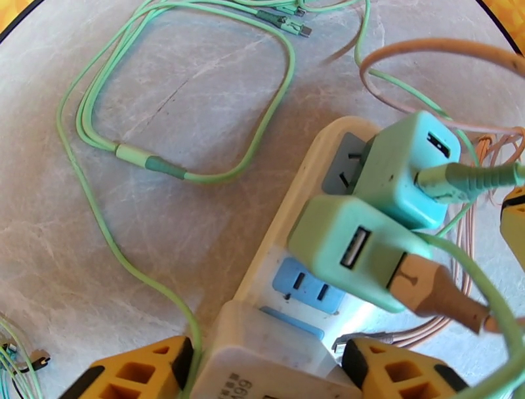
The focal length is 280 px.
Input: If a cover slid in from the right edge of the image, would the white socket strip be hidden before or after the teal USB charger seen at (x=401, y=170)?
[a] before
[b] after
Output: [b]
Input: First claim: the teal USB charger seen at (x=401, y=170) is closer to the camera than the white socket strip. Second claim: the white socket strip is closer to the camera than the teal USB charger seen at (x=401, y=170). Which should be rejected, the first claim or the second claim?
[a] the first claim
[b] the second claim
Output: [b]
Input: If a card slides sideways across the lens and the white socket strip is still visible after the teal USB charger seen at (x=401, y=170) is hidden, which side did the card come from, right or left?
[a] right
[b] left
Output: [a]
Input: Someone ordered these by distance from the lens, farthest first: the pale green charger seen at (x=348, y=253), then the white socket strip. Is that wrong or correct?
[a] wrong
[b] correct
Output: [a]
